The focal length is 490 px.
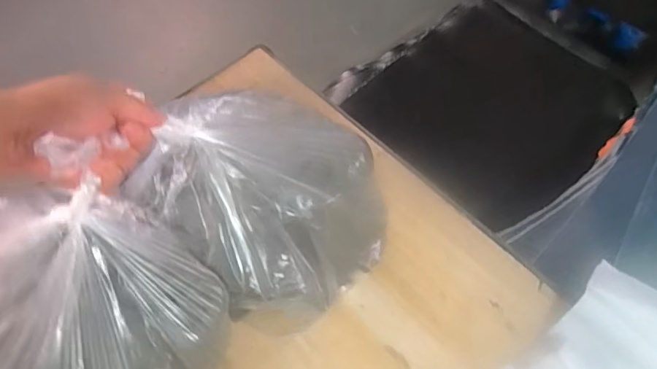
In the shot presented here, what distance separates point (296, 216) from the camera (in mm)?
463

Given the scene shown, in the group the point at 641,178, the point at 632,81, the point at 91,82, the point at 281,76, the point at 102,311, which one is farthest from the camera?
the point at 632,81

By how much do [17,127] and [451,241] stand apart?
0.461 meters

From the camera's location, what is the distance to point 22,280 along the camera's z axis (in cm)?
37.8

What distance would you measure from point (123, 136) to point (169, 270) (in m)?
0.125

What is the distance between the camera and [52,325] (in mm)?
382

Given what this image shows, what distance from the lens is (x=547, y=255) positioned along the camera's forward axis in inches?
34.63

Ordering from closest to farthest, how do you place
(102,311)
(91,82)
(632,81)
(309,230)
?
1. (91,82)
2. (102,311)
3. (309,230)
4. (632,81)

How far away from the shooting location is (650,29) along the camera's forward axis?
74.03 inches

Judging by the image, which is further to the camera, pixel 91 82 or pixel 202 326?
pixel 202 326

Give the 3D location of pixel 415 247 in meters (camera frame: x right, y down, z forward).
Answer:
(0.103, 0.075, 0.590)

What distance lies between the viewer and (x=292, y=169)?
1.524 ft

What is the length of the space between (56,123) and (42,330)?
16.4 cm

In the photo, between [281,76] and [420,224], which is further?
[281,76]

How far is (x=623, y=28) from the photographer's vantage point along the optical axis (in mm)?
1801

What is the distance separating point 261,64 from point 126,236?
439mm

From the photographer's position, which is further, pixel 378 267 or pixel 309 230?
pixel 378 267

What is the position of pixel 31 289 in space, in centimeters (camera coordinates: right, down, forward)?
(-22.8, 8.1, 37.8)

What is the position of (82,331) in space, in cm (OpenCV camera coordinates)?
(-19.6, 11.7, 39.2)

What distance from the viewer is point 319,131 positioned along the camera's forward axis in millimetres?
493

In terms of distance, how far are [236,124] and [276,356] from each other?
10.24 inches

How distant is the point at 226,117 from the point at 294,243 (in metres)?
0.135

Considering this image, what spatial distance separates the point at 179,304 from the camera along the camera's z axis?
0.427m
